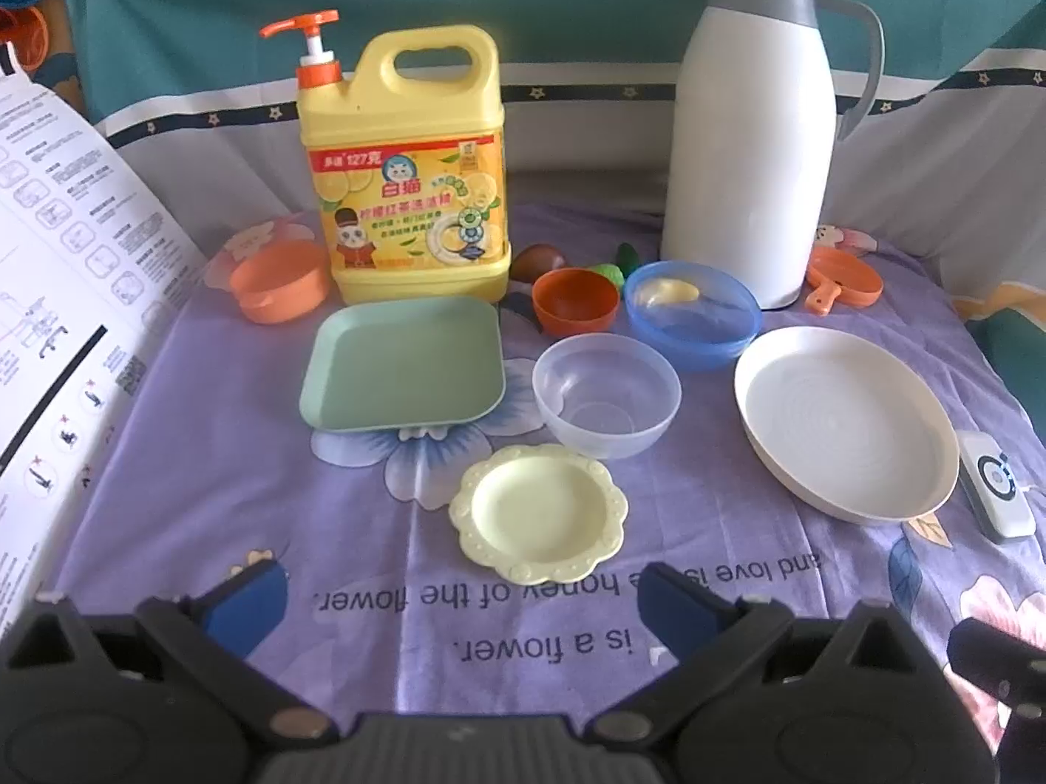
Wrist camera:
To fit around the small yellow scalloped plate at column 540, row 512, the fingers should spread 10.2 cm.
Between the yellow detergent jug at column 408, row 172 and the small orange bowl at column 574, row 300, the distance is 16.2 cm.
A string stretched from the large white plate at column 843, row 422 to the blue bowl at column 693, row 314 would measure 15.3 cm.
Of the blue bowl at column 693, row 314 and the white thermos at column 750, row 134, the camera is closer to the white thermos.
